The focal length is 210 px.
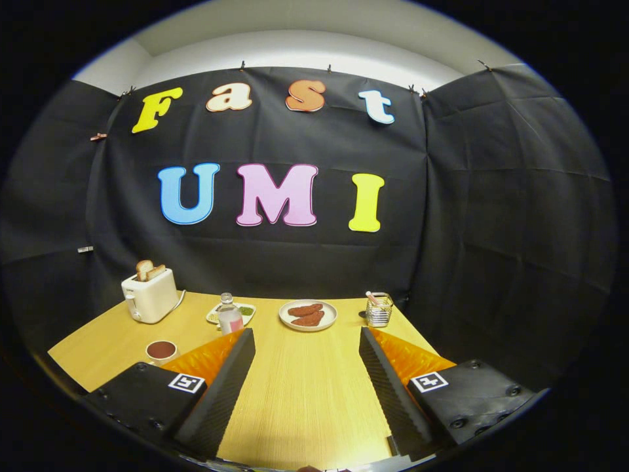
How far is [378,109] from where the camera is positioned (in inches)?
35.43

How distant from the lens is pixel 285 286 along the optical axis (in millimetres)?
958

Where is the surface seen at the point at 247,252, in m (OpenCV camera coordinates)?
(-0.296, 0.080, 0.912)

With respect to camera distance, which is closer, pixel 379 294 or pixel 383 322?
pixel 383 322

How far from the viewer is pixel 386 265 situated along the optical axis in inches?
40.36

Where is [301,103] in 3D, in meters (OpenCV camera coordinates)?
(-0.058, -0.730, 0.847)

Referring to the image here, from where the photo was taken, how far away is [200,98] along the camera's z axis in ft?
2.51

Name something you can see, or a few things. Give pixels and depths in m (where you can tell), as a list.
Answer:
- small clear bottle [229, 315]
- white cup [161, 352]: 0.330 m
- white toaster [150, 295]: 0.530 m
- wire holder [378, 309]
- wooden table [306, 387]: 0.353 m

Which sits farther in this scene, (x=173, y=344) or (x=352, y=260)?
(x=352, y=260)

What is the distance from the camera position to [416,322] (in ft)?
3.35

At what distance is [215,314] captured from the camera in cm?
62.8

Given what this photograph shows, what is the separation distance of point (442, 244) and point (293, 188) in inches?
30.20

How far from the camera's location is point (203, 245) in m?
0.88

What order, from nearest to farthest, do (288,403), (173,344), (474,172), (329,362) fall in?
(288,403), (173,344), (329,362), (474,172)

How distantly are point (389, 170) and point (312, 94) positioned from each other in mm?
585

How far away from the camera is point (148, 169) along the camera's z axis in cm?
78.7

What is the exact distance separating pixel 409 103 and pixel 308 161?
0.77m

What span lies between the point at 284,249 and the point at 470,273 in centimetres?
84.6
